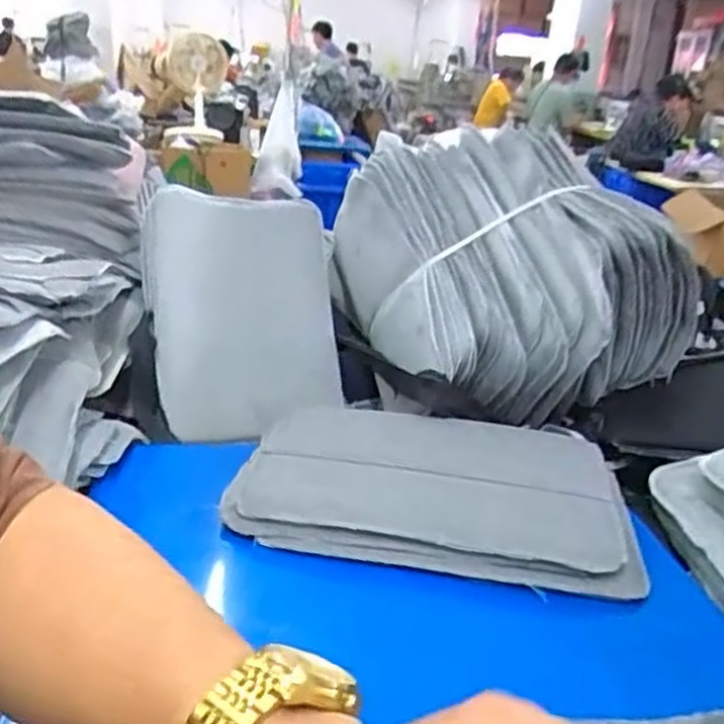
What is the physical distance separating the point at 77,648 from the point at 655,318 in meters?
0.827

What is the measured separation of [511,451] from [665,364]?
0.319m

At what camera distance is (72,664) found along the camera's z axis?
277 millimetres

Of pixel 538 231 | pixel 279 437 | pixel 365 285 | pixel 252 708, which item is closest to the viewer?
pixel 252 708

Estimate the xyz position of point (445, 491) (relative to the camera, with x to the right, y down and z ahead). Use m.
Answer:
(0.080, 0.124, 0.705)

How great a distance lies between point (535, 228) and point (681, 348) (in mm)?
252

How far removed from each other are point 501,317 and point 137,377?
47.1 centimetres

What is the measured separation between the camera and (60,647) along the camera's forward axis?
281 millimetres

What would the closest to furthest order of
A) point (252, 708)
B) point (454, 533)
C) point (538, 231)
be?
point (252, 708), point (454, 533), point (538, 231)

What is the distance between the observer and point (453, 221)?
950 mm

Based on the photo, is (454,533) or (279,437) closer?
(454,533)

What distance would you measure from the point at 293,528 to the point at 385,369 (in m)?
0.321

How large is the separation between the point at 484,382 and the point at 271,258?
1.126 ft

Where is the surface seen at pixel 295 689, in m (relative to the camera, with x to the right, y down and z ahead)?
(-0.022, 0.109, 0.246)

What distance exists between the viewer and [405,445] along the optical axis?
80.4cm

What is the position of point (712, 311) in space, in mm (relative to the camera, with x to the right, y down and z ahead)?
(643, -92, 1357)

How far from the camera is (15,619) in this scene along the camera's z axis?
29.0cm

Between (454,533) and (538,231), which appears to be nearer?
(454,533)

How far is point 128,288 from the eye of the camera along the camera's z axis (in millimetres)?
1006

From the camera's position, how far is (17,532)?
30.2 cm

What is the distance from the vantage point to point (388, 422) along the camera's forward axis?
2.818 ft

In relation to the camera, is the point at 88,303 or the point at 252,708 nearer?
the point at 252,708

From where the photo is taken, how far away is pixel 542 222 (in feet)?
3.043
